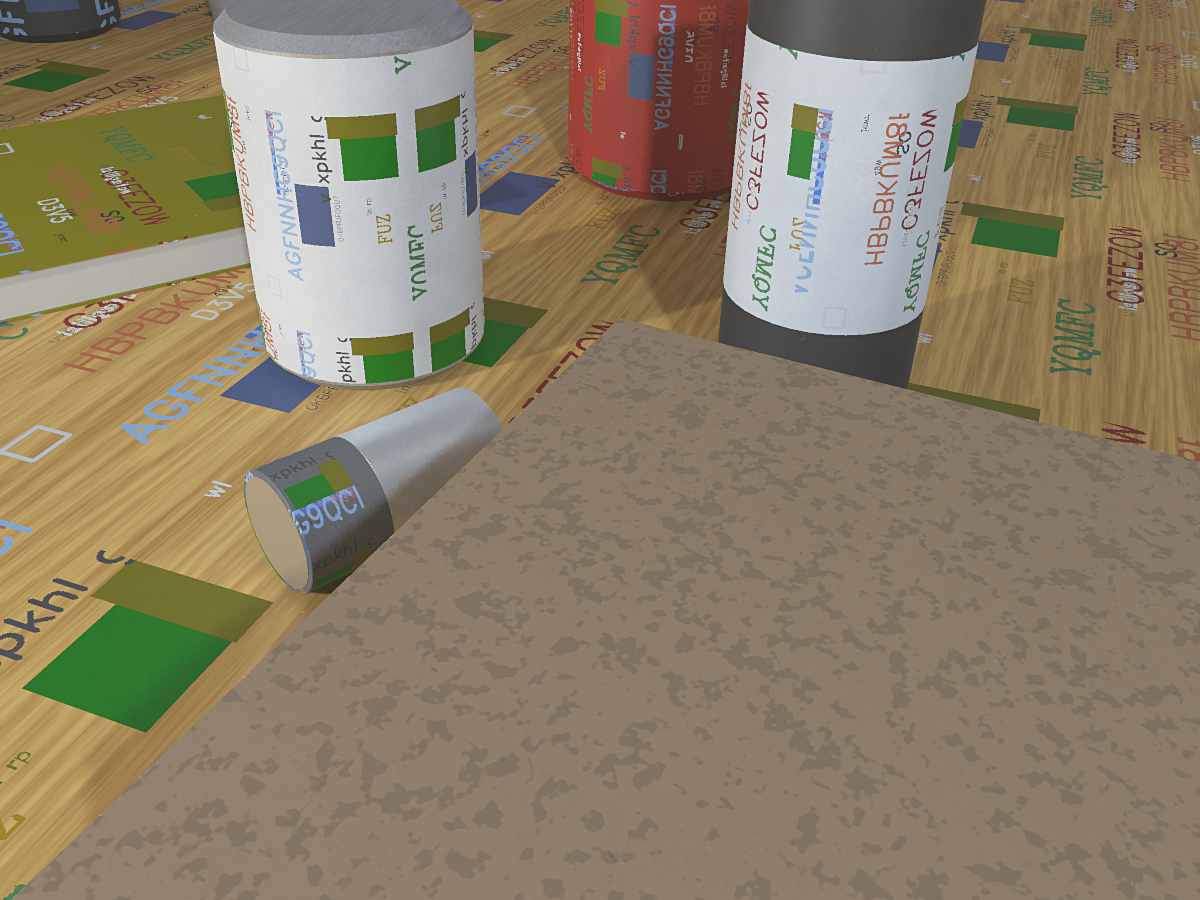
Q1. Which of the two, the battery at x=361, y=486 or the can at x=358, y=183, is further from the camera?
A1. The can.

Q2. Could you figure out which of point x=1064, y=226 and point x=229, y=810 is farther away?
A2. Point x=1064, y=226.

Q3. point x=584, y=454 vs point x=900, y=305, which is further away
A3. Point x=900, y=305.

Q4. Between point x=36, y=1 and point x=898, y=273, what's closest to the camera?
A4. Point x=898, y=273.

